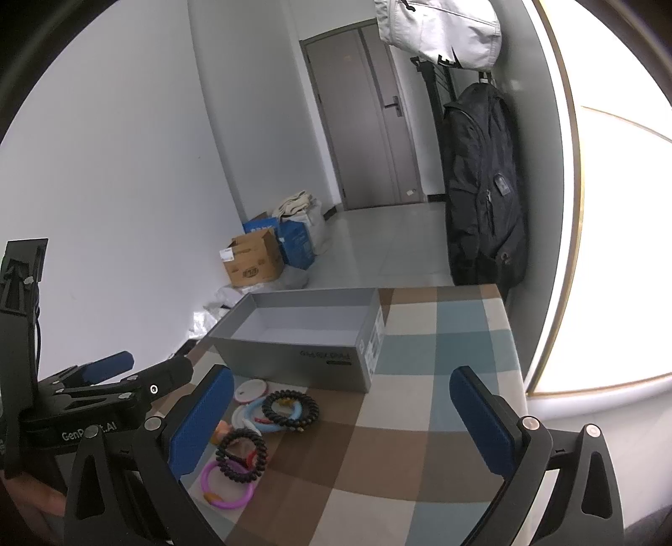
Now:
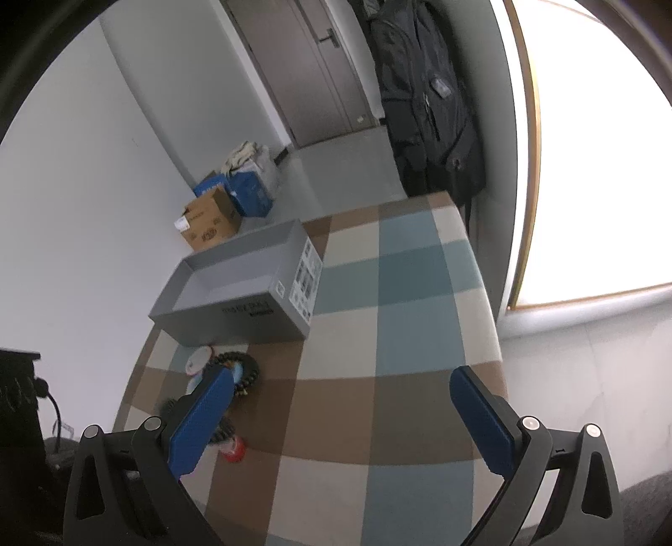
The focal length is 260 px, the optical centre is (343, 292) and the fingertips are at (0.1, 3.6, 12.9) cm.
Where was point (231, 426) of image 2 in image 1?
[279, 456]
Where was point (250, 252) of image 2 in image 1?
[326, 306]
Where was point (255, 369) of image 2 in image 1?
[315, 411]
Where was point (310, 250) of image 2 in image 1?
[380, 317]
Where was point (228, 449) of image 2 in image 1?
[275, 477]
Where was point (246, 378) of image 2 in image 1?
[305, 418]
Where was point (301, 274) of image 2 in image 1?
[373, 336]
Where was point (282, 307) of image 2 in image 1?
[360, 363]
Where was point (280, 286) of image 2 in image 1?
[362, 344]
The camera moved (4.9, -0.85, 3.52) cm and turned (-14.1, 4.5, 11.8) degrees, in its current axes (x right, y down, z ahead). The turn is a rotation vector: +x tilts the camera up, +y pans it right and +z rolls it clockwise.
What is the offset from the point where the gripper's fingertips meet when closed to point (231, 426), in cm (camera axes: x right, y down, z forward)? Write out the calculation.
Same point in image 1: (279, 456)
Lens distortion: too large to triangulate
Depth ≈ 17.2 cm
Right of the camera ≈ -8.8 cm
Down from the camera ≈ 10.6 cm
Offset = (right, down, depth) - fingertips = (-8.8, 10.6, 17.2) - (0.1, 3.6, 12.9) = (-8.9, 7.0, 4.3) cm
Between the fingers? no
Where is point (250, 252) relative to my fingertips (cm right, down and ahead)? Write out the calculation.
Same point in image 1: (326, 306)
Lens distortion: too large to triangulate
Depth ≈ 27.8 cm
Right of the camera ≈ -10.4 cm
Down from the camera ≈ -4.5 cm
Offset = (right, down, depth) - fingertips = (-10.4, -4.5, 27.8) - (0.1, 3.6, 12.9) = (-10.5, -8.1, 14.9) cm
Between the fingers? no
